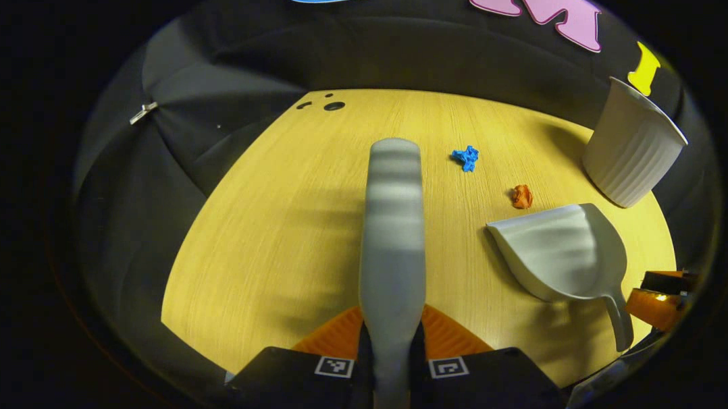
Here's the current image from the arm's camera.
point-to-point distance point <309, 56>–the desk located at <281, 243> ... 530 mm
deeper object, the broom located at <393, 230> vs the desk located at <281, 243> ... the desk
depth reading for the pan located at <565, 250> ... 186 mm
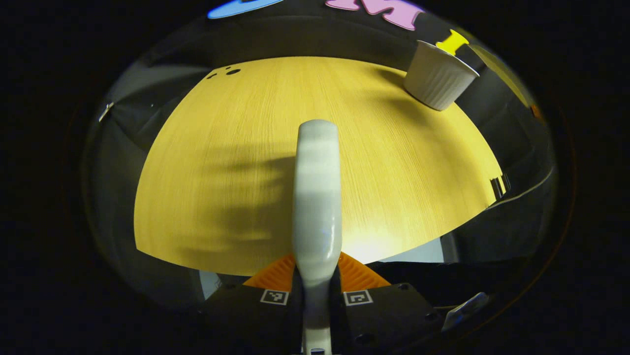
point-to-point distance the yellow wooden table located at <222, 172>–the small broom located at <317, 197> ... 186 mm
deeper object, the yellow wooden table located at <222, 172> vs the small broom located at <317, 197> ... the yellow wooden table
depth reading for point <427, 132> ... 295 mm
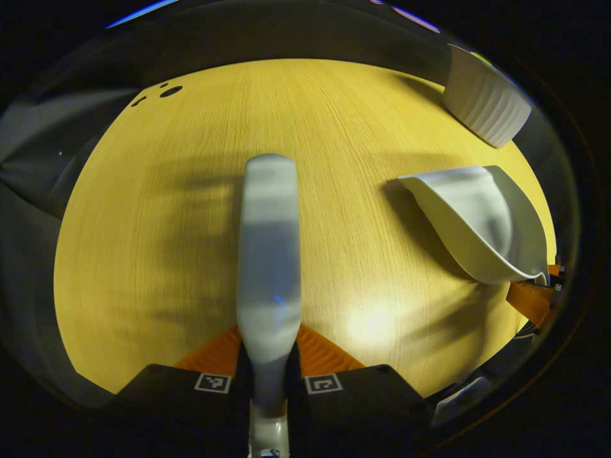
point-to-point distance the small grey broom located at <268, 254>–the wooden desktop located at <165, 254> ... 127 mm
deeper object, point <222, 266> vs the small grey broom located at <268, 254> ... point <222, 266>
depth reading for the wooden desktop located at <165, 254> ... 164 mm
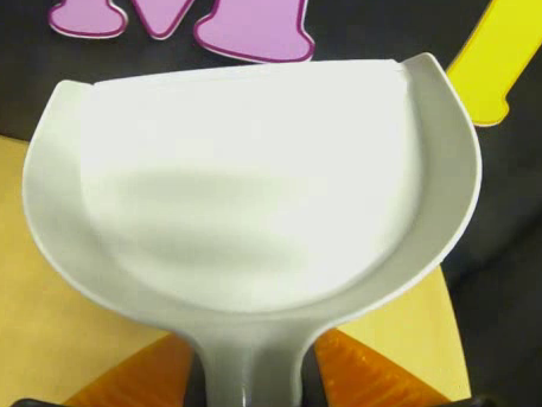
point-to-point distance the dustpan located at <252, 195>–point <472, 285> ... 714 mm
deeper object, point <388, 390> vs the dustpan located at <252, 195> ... the dustpan located at <252, 195>
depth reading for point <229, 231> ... 166 mm
